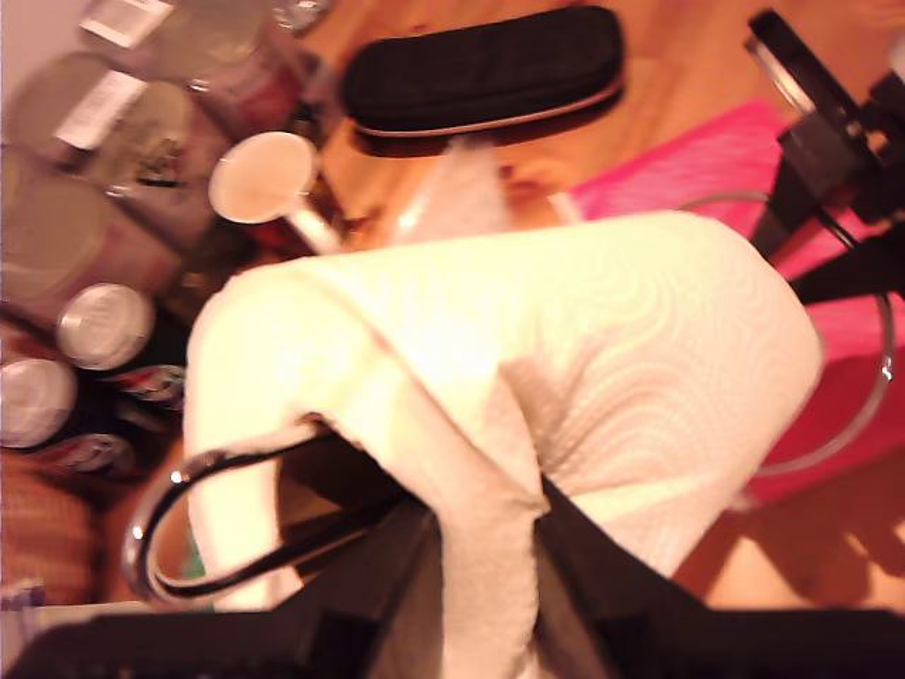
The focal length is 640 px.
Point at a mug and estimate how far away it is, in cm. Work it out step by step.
Position in the image: (269, 180)
Opposite edges: (220, 161), (339, 206)
Apparent size = sqrt((339 - 220)**2 + (206 - 161)**2) = 127 px
Actual size ~ 9.4 cm
Depth = focal length * actual size / apparent size = 640 * 9.4 / 127 = 47.4 cm
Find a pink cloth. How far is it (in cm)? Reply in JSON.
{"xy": [730, 154], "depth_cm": 46.4}
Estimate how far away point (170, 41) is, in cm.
50.4
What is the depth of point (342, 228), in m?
0.524
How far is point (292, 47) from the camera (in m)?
0.517
